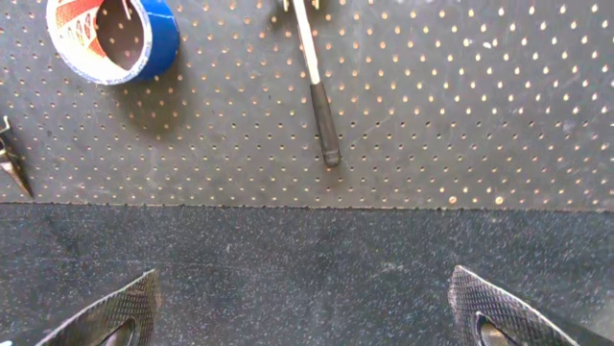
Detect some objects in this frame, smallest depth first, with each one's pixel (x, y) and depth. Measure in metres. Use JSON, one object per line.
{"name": "blue tape roll", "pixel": [72, 24], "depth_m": 0.281}
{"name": "black pegboard", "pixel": [466, 103], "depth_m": 0.304}
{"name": "hammer with black handle", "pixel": [328, 137], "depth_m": 0.328}

